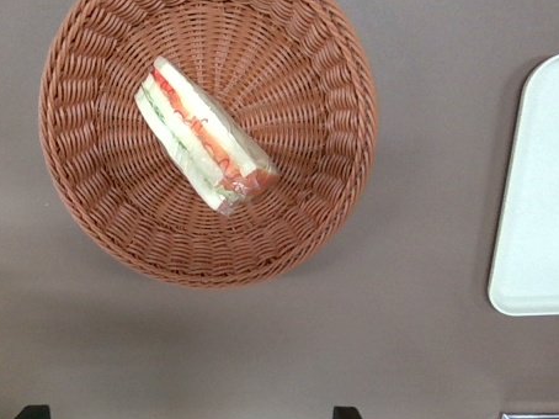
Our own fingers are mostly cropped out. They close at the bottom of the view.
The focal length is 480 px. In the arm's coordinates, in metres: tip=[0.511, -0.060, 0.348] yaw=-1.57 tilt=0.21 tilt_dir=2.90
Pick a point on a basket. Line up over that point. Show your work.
Basket: at (254, 31)
Going straight down, the gripper lands at: (234, 187)
Error right in the picture ~ 0.020 m
Error up in the picture ~ 0.143 m
Picture right, in the arm's axes = (cos(yaw), sin(yaw)) = (cos(-1.57), sin(-1.57)) = (0.001, -1.000)
Picture up, in the arm's axes = (-sin(yaw), cos(yaw)) = (1.000, 0.001)
Move = error right * picture right + error up * picture up = 0.020 * (0.001, -1.000) + 0.143 * (1.000, 0.001) = (0.143, -0.020) m
Target = tip + move = (0.511, -0.060) + (0.143, -0.020) = (0.654, -0.080) m
Distance to move = sqrt(0.143**2 + (-0.020)**2) = 0.144 m
Lined up before the move (within 0.02 m)? 0.144 >= 0.02, so no
